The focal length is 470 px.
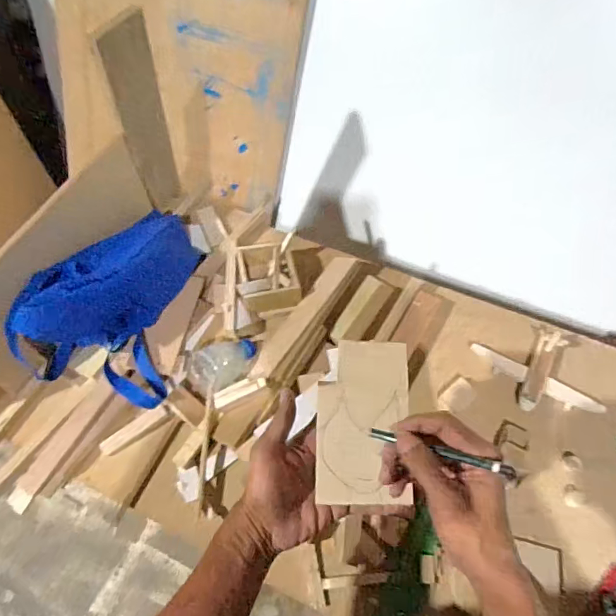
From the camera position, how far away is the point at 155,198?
858 millimetres

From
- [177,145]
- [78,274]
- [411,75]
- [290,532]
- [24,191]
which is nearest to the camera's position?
[290,532]

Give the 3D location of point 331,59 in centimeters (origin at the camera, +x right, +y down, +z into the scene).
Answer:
(5.2, -56.6, 108.7)

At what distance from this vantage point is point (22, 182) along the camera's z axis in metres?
1.479

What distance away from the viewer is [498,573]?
334mm

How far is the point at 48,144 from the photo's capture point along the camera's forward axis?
174.3 centimetres

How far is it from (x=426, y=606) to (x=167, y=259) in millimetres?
614

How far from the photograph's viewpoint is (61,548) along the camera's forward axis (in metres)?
1.312

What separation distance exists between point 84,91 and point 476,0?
3.306 ft

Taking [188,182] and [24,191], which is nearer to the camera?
[188,182]

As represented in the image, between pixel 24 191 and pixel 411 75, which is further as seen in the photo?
pixel 24 191

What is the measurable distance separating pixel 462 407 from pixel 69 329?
58.6cm

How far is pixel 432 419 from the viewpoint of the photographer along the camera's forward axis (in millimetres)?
383

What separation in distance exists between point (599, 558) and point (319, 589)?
1.156 ft

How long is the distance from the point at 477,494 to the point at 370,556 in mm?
298

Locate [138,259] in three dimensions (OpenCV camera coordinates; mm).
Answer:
(-267, -75, 724)

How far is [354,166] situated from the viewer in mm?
1183

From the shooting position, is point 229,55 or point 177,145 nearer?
point 229,55

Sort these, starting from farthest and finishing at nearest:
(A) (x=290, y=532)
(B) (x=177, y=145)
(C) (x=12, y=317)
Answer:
(B) (x=177, y=145)
(C) (x=12, y=317)
(A) (x=290, y=532)

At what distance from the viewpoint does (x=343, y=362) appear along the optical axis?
1.537 ft

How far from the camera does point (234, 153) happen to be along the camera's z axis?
124.1 cm

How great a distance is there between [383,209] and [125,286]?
74.5cm

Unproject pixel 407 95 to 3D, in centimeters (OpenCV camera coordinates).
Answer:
(23.2, -49.5, 111.6)
